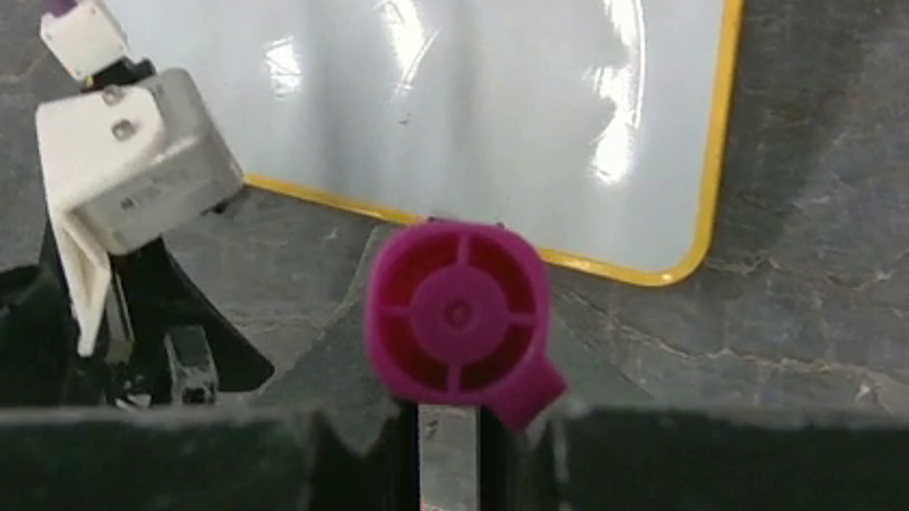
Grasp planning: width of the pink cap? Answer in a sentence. The true width of the pink cap is 1.5 cm.
